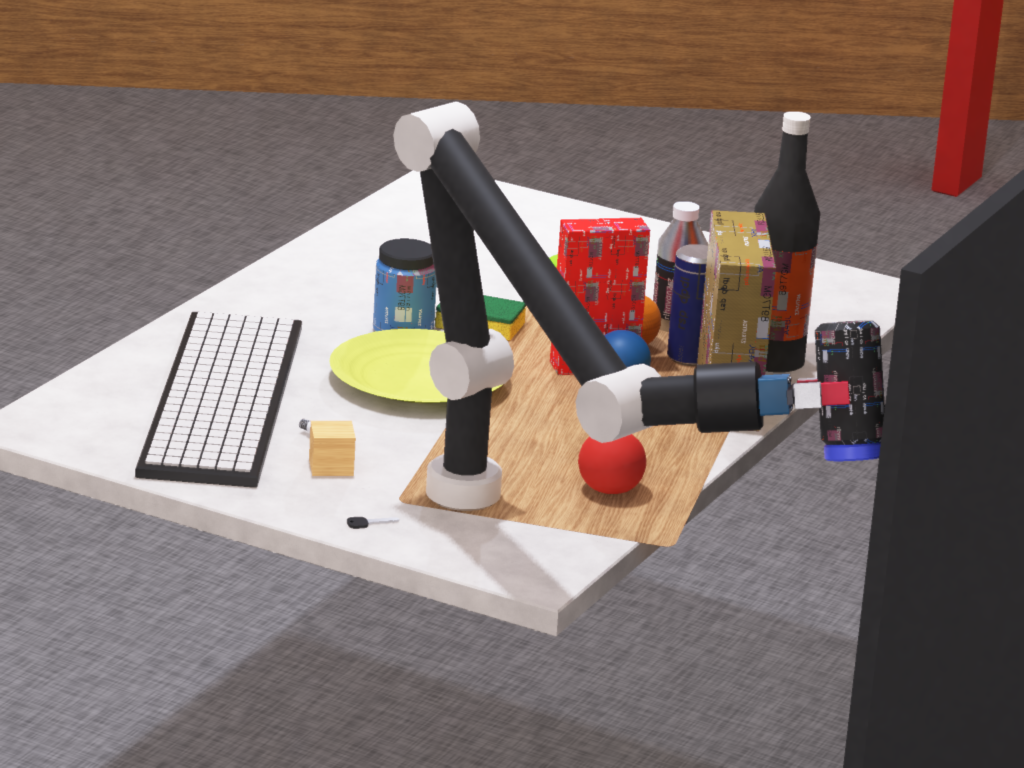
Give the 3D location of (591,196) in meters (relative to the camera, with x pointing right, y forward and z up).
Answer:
(0.147, 6.575, 0.346)

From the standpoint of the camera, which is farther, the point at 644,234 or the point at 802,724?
the point at 802,724

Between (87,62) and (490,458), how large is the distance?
10.949 ft

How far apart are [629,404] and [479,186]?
35.2 cm

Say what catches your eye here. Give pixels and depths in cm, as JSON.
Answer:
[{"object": "bottle", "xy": [791, 246], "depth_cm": 406.3}, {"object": "keyboard", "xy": [220, 400], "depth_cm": 391.4}]

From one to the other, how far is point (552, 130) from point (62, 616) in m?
2.24

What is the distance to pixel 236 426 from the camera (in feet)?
12.64

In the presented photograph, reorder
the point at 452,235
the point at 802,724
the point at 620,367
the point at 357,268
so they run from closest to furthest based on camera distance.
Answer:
the point at 620,367, the point at 452,235, the point at 357,268, the point at 802,724

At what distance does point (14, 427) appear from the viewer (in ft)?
12.65

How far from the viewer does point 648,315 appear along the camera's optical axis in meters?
4.13

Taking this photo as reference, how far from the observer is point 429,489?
12.292 ft

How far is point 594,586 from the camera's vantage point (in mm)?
3611

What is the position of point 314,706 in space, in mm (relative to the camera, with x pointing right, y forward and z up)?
(-263, 4743, -430)

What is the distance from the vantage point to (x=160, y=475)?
375.4 centimetres

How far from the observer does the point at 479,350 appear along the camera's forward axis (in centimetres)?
368.1

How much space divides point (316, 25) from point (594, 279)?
9.833 ft

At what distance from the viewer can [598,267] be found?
158.79 inches
